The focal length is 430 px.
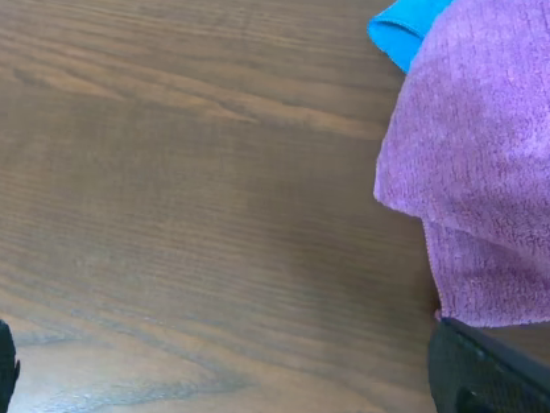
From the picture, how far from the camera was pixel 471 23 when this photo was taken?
300 mm

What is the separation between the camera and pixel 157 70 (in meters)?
0.338

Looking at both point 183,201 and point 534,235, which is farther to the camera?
point 183,201

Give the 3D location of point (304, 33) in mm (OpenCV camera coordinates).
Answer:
(23, -146, 364)

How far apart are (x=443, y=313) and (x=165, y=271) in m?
0.174

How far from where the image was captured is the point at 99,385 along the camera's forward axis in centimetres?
24.8

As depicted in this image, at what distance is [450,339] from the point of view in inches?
3.71

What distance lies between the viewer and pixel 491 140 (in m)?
0.274

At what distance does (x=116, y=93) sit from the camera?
32.8 centimetres

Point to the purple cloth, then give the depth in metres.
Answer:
(495, 158), 0.274 metres

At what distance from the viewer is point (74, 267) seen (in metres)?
0.273

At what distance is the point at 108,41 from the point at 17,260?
7.76 inches

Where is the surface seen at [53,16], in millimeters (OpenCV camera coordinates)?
(-197, -170, 353)

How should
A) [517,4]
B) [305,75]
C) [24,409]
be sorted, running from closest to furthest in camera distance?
1. [24,409]
2. [517,4]
3. [305,75]

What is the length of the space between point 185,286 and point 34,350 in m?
0.102

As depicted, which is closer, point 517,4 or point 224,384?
point 224,384

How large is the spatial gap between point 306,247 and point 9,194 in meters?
0.216

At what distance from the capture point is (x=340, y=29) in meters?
0.369
